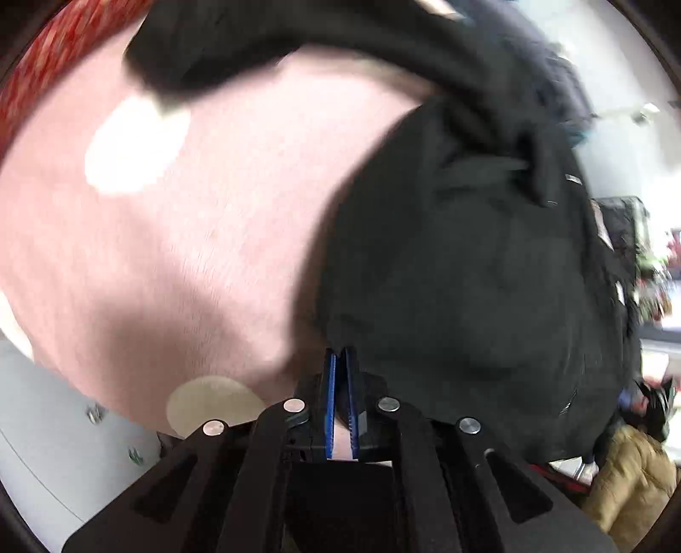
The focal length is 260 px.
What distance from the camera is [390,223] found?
0.153 metres

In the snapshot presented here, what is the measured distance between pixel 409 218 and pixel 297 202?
0.229 ft

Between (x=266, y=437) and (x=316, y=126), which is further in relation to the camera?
(x=316, y=126)

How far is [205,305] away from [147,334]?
0.042m

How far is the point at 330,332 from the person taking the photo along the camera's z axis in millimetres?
144

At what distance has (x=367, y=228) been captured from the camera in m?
0.151

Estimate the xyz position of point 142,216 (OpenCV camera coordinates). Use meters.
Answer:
(-0.114, -0.039, 0.116)

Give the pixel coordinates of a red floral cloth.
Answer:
(38,55)

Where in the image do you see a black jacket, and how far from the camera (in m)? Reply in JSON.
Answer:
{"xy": [468, 264], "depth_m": 0.166}

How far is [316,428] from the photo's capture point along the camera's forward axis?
7.1 centimetres

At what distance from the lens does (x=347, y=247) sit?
0.486 feet

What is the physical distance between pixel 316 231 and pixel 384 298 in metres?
0.059

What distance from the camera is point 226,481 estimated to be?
5.1 cm

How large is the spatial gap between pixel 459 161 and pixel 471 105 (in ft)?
0.201

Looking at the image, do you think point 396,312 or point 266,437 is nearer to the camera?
point 266,437

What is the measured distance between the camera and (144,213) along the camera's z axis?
11.6 cm

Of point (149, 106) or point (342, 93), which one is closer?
point (149, 106)

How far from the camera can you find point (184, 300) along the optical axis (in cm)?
12.9

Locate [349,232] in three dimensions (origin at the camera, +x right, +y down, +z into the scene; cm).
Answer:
(0.5, -3.0, 14.9)
